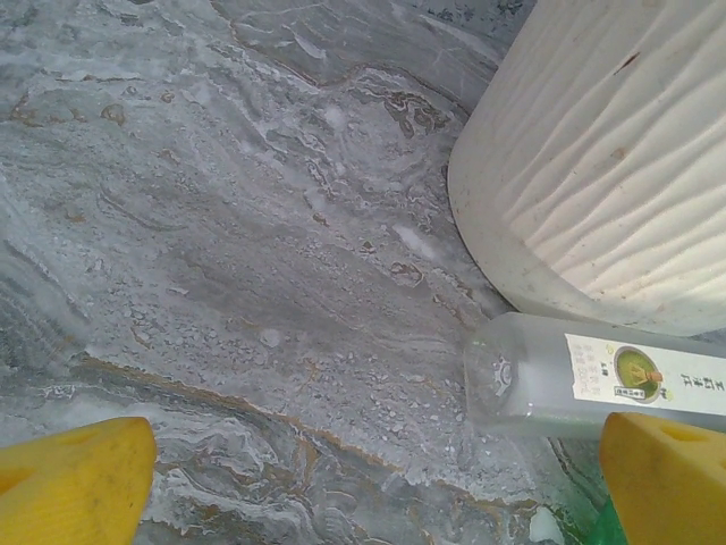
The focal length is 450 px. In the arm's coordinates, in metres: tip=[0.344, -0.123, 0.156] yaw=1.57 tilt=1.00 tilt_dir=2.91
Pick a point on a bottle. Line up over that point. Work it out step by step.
Bottle: pixel (548, 377)
Going straight down, the gripper lands at: (275, 485)
Error right in the image ≈ 0.114 m
Error up in the image ≈ 0.046 m
Image right, in the arm's axes = (cos(yaw), sin(yaw)) = (cos(1.57), sin(1.57)) = (0.001, 1.000)
Image up, in the arm's axes = (-sin(yaw), cos(yaw)) = (-1.000, 0.001)
Move = error right × image right + error up × image up = 0.114 × (0.001, 1.000) + 0.046 × (-1.000, 0.001) = (-0.046, 0.114) m
Target = tip + move = (0.344, -0.123) + (-0.046, 0.114) = (0.298, -0.009) m
Distance to move = √((-0.046)² + 0.114²) = 0.123 m
Already lined up (within 0.02 m)? 0.123 ≥ 0.02, so no
